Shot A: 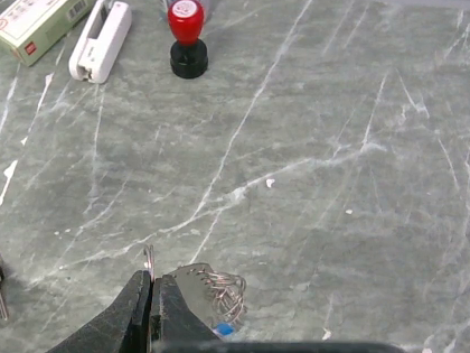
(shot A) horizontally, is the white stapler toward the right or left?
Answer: left
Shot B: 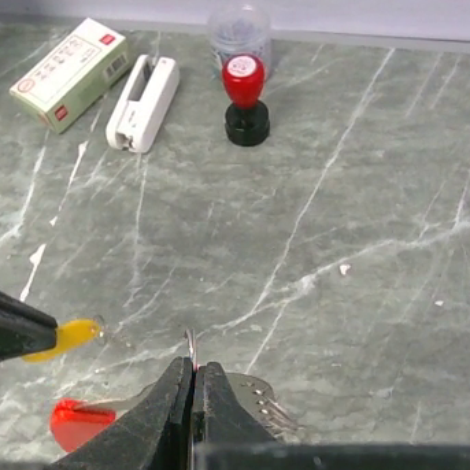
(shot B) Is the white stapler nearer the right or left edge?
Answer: left
